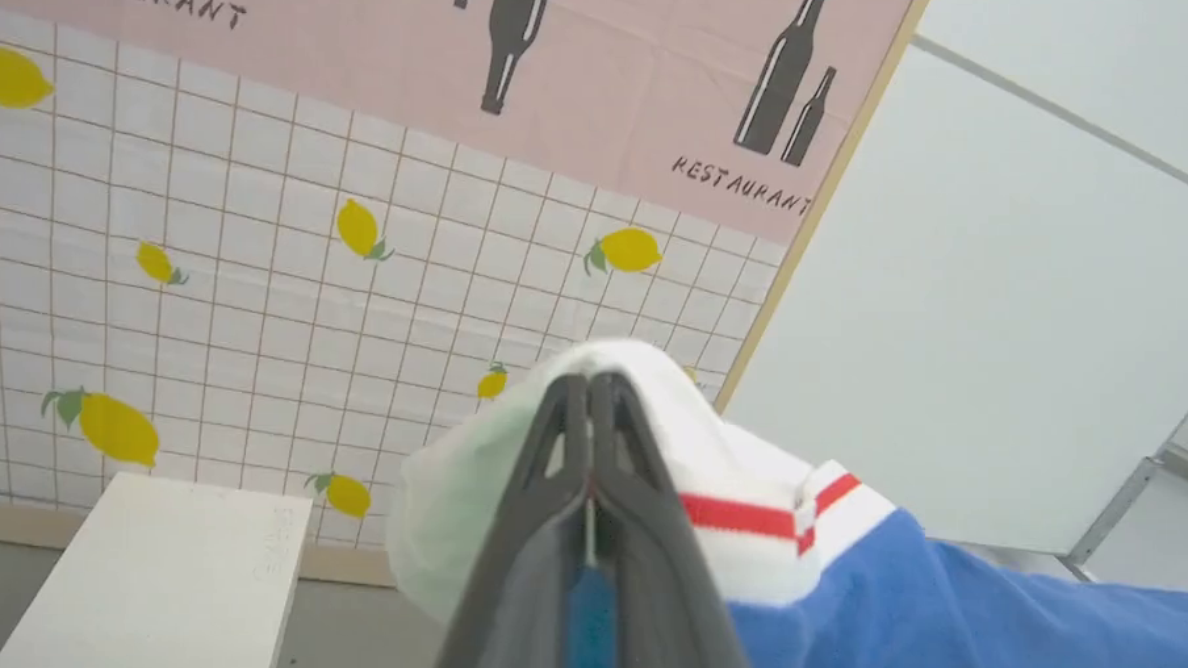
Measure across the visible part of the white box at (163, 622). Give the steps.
Actual size ≈ 22.9 cm
Edges: (31, 604), (280, 639)
Apparent size = √((280 - 31)² + (639 - 604)²) = 251 px
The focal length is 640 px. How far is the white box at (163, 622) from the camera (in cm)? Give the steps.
Distance from the camera = focal length × actual size / apparent size = 640 × 22.9 / 251 = 58.4 cm
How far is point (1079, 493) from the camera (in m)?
1.394
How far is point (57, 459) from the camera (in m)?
0.717
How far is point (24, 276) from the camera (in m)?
0.613
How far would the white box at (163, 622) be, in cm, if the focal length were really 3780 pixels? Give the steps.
Distance from the camera = focal length × actual size / apparent size = 3780 × 22.9 / 251 = 344.9 cm
